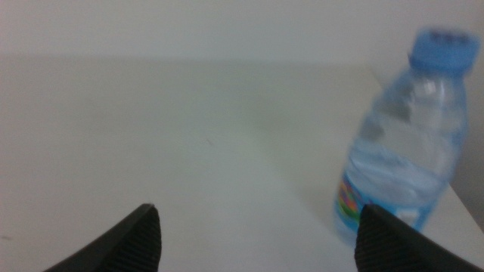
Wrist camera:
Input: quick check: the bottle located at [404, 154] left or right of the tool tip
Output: Right.
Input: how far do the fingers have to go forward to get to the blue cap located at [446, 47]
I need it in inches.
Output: 2.5 inches.
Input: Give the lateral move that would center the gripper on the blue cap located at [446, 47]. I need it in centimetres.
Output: Right 8.8 centimetres.
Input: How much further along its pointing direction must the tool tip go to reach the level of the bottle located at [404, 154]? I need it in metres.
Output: 0.080 metres.
